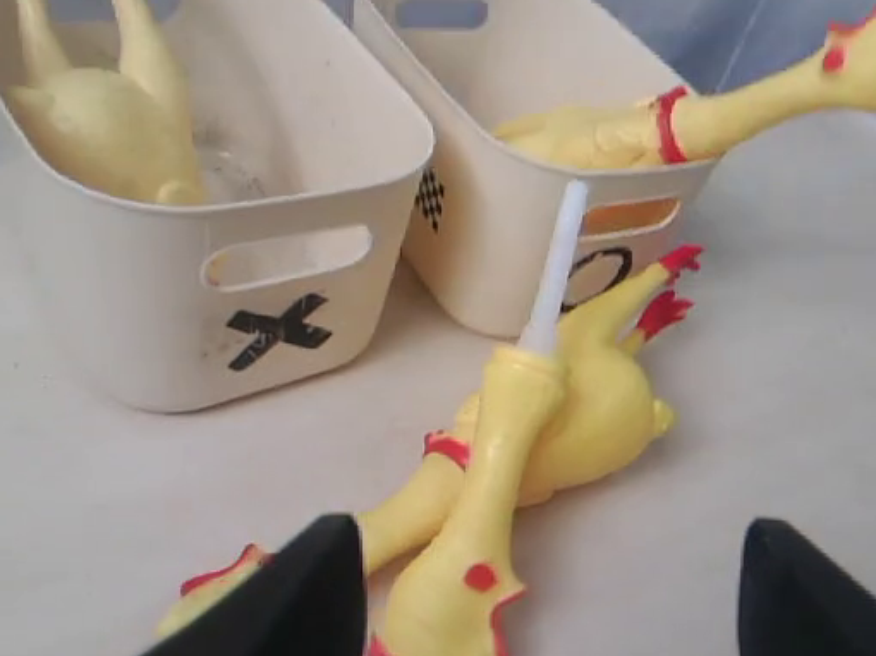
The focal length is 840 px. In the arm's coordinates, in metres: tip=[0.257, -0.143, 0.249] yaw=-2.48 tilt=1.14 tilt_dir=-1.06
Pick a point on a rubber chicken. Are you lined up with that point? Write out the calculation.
Rubber chicken: pixel (112, 129)
Spot straight below the gripper: below the picture
Gap right in the picture ~ -0.165 m
Gap up in the picture ~ 0.304 m
Picture right, in the arm's axes = (cos(yaw), sin(yaw)) = (cos(-2.48), sin(-2.48)) = (-0.789, -0.614)
Picture up, in the arm's axes = (-sin(yaw), cos(yaw)) = (0.614, -0.789)
Move = gap right * picture right + gap up * picture up = -0.165 * (-0.789, -0.614) + 0.304 * (0.614, -0.789) = (0.317, -0.139) m
Goal = tip + move = (0.257, -0.143) + (0.317, -0.139) = (0.574, -0.282) m
Distance to move = sqrt(0.317**2 + (-0.139)**2) = 0.346 m
Lined up (within 0.02 m)? 0.346 >= 0.02, so no
